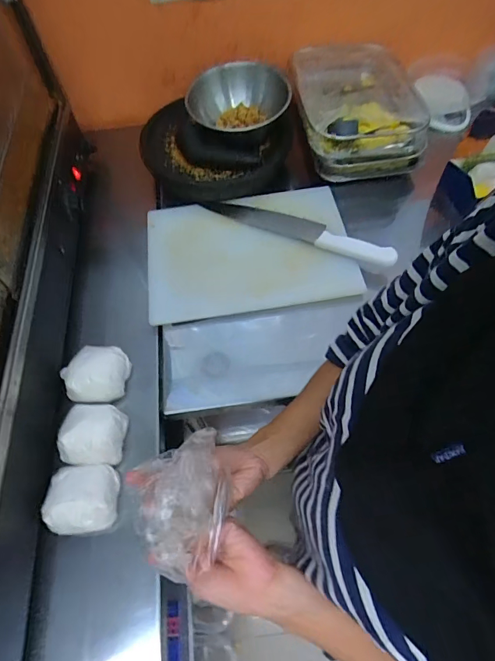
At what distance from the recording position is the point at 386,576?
250 mm

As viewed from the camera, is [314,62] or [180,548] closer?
[180,548]

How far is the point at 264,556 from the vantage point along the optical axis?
338 mm

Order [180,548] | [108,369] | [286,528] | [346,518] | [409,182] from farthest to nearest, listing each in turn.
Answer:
[286,528] > [409,182] > [108,369] > [180,548] > [346,518]

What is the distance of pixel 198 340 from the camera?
643 mm

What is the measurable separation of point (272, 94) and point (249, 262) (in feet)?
1.17

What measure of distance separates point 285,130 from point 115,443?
0.60 metres

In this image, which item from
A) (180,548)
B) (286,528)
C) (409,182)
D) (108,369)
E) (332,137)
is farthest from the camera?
(286,528)

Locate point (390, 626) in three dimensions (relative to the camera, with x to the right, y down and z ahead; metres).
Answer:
(0.079, 0.164, 0.223)

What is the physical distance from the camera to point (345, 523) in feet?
0.90

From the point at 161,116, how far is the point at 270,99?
0.745 feet

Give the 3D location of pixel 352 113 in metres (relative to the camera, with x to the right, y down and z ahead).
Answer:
(0.183, -0.377, 0.701)

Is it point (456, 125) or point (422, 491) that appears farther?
point (456, 125)

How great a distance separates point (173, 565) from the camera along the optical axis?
1.025 feet

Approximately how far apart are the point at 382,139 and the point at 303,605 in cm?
66.9

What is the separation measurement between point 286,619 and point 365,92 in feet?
2.70

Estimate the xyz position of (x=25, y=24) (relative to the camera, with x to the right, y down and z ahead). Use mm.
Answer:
(-352, -485, 638)

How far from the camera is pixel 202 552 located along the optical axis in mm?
328

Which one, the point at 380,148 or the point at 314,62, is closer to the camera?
the point at 380,148

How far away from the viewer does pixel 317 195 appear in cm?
76.3

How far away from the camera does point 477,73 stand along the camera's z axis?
0.79 meters

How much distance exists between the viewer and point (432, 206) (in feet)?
2.54

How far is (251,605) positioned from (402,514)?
15.1cm
